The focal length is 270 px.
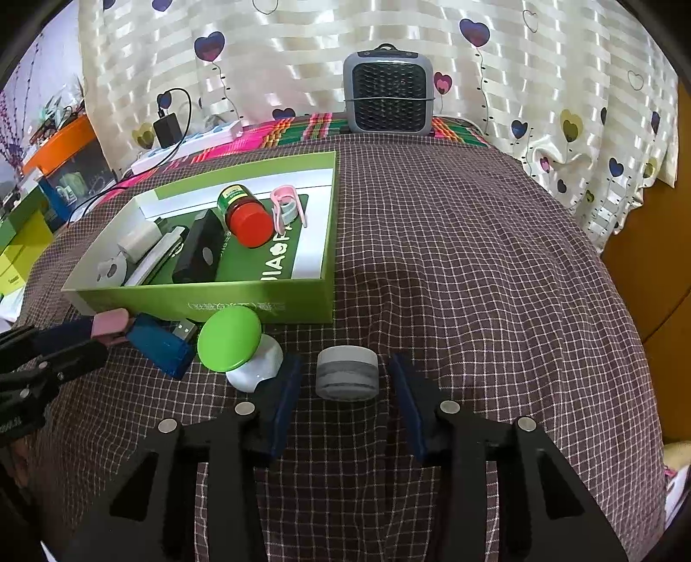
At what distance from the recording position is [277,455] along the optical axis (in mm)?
65

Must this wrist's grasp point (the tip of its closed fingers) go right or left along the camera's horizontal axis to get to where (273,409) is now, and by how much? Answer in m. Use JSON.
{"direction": "left", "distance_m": 0.024}

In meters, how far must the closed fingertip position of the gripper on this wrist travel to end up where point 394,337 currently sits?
0.028

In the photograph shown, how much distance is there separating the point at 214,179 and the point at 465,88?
0.483 metres

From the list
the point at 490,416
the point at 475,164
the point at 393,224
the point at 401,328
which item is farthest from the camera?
the point at 475,164

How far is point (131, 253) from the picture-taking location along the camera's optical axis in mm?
179

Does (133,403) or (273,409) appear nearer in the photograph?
(273,409)

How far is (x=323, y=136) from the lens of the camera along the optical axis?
34.7cm

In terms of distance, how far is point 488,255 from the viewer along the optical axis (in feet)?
0.543

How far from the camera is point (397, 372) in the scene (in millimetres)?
100

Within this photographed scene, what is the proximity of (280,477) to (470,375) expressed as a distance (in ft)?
0.330

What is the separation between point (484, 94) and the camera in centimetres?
35.4

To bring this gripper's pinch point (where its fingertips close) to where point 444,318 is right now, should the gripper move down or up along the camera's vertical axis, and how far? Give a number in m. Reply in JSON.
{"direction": "up", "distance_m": 0.021}

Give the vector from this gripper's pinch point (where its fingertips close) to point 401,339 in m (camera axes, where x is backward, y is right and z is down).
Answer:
(-0.002, 0.028, -0.011)

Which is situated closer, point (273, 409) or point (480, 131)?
point (273, 409)

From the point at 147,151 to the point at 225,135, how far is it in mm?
301

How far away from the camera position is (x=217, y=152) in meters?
0.359

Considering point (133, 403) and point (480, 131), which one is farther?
point (480, 131)

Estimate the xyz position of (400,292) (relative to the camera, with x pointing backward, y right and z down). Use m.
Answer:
(-0.150, 0.032, 0.002)

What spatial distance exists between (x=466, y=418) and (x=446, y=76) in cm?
56.2

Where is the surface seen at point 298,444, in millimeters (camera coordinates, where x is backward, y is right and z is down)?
(-103, -20, 69)

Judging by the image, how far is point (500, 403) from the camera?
105 millimetres

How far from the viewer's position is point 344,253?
17.3 centimetres

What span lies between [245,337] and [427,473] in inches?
3.86

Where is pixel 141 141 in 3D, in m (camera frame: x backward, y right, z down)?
(-0.432, -0.498, -0.366)

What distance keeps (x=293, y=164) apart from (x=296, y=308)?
0.480 feet

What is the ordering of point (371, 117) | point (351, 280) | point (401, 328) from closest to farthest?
point (401, 328) < point (351, 280) < point (371, 117)
